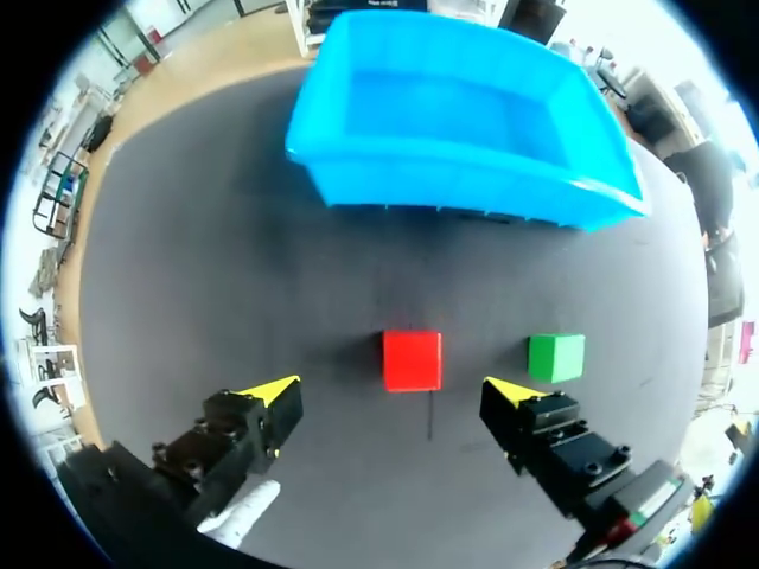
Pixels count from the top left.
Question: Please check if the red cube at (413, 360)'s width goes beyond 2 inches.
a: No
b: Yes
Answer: a: No

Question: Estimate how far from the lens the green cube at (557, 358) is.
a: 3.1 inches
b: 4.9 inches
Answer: b: 4.9 inches

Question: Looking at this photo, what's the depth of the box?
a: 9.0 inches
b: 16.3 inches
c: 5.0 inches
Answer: c: 5.0 inches

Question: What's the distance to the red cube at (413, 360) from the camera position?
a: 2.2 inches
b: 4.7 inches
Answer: b: 4.7 inches

